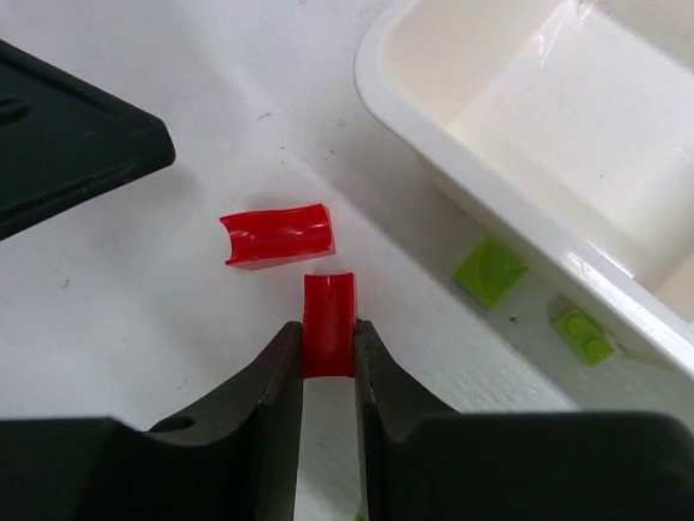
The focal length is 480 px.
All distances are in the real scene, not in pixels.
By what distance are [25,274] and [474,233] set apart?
0.170 metres

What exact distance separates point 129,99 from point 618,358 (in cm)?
19.3

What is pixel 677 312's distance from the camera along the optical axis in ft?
0.433

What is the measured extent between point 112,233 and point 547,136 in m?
0.156

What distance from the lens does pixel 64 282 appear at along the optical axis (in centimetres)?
18.1

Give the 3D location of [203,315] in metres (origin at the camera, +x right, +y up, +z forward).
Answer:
(-0.050, -0.019, 0.167)

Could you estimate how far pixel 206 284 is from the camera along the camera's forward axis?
0.552 ft

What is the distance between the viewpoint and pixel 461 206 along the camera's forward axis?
5.82 inches

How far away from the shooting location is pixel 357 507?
14.8 centimetres

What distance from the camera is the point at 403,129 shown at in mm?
95

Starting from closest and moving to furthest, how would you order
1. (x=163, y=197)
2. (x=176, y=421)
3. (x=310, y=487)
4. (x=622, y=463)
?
(x=622, y=463)
(x=176, y=421)
(x=310, y=487)
(x=163, y=197)

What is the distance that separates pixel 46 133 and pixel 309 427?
111mm

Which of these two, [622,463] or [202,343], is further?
[202,343]

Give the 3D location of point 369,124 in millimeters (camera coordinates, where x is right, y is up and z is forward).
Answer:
(8, 46, 163)

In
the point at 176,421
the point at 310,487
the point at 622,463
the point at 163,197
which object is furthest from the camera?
the point at 163,197

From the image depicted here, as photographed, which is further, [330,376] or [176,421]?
[330,376]

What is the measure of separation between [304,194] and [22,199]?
83 millimetres

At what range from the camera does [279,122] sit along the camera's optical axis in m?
0.170

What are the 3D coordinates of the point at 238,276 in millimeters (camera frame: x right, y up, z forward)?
(-38, -6, 166)

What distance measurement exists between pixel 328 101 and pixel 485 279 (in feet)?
0.268

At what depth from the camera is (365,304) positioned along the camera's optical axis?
0.156 meters

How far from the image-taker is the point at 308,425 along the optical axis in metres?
0.155

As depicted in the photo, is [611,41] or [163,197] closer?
[611,41]
